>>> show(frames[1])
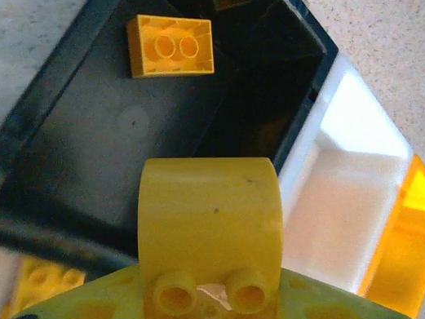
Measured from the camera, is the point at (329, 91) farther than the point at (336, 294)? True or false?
True
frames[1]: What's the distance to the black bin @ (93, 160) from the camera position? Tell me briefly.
Somewhere near 0.191 meters.
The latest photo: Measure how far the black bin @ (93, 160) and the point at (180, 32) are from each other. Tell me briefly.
About 0.093 meters.
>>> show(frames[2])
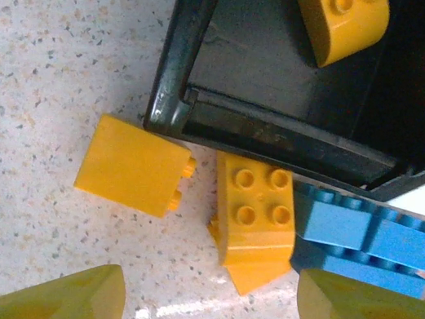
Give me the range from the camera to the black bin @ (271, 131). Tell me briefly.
Around 0.124 meters.
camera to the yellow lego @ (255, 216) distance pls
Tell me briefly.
Somewhere near 0.136 meters.
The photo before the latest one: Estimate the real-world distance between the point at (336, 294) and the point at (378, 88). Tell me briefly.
approx 0.335 meters
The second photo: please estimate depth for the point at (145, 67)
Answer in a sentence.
Its depth is about 0.151 meters.
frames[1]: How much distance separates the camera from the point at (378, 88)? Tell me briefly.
Roughly 0.350 meters from the viewpoint.
